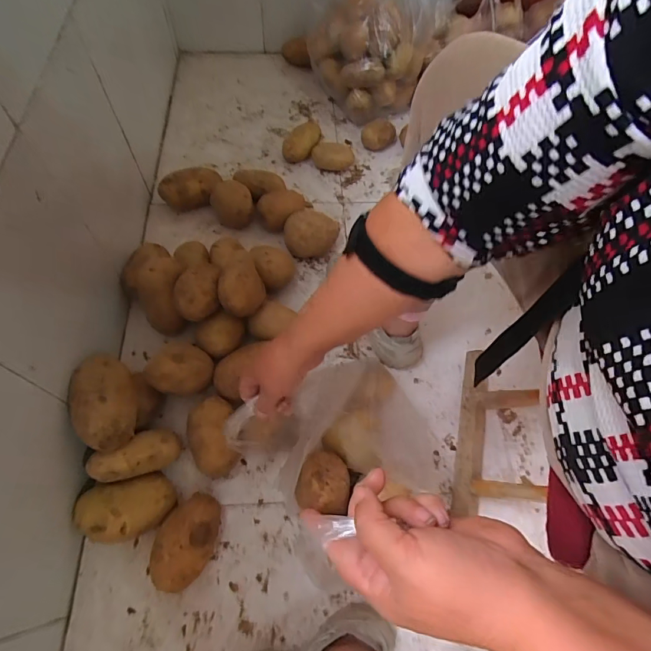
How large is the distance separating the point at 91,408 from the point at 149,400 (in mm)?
101

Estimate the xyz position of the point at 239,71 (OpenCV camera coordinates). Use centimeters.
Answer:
(-22.6, -66.8, 107.0)

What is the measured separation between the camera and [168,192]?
2.673 ft

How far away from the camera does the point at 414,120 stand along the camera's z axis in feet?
1.487

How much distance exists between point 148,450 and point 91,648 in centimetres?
24.5

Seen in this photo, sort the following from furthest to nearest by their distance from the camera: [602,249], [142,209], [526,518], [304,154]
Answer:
[304,154], [142,209], [526,518], [602,249]

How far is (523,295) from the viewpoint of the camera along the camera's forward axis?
398 mm

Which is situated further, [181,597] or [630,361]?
[181,597]

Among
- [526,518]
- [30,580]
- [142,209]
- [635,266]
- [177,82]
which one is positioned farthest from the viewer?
[177,82]

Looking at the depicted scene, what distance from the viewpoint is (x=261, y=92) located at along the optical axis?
3.441ft

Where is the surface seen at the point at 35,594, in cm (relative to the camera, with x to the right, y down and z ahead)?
(-36.8, 34.2, 51.7)

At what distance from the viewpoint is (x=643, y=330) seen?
173 millimetres

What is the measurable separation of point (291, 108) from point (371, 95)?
21.3 centimetres

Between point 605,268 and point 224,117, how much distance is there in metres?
1.029

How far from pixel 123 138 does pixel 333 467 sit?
67.9 centimetres

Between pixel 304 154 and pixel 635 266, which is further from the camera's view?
pixel 304 154

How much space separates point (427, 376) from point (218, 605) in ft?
1.511

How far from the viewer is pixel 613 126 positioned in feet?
0.553

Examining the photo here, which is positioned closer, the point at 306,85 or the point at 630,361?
the point at 630,361

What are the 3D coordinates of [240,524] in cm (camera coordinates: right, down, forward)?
(-12.2, 28.8, 58.7)

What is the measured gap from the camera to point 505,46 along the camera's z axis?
42.4cm

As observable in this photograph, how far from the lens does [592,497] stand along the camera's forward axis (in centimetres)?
26.6

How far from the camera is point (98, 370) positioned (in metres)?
0.549
